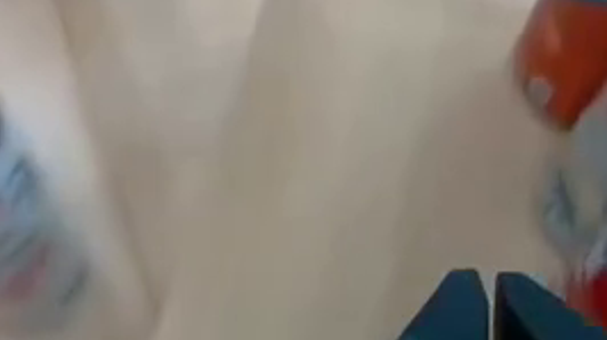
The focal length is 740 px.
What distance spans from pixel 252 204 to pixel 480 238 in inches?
3.50

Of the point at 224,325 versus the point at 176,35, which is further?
the point at 176,35

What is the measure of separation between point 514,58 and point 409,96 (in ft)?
0.179

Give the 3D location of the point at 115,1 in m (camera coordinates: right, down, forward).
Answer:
(-0.120, -0.110, 0.513)

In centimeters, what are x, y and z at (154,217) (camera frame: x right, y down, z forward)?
(-8.2, 2.7, 44.2)

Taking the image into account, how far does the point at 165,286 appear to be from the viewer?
1.387ft

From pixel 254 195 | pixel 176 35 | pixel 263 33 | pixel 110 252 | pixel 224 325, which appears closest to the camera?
pixel 224 325

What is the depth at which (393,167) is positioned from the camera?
0.297 metres

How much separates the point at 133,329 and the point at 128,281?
2.7 centimetres

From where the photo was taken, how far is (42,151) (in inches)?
18.08

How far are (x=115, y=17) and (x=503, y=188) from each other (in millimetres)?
310

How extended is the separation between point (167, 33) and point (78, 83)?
0.064 meters

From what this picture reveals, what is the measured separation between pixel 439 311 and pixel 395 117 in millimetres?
225

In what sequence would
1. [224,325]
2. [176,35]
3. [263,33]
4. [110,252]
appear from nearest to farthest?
[224,325] < [263,33] < [110,252] < [176,35]

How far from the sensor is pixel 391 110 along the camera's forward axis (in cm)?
30.9

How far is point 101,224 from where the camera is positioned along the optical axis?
0.439 meters

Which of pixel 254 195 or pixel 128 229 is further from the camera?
pixel 128 229

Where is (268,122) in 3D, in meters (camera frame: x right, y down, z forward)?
(-0.013, -0.019, 0.304)

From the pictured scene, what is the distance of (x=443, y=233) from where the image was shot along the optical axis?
0.284 meters

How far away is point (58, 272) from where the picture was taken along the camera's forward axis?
36.9 centimetres

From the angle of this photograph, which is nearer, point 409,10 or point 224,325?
point 224,325

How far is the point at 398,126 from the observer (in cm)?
30.6

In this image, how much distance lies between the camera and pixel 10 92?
477 mm
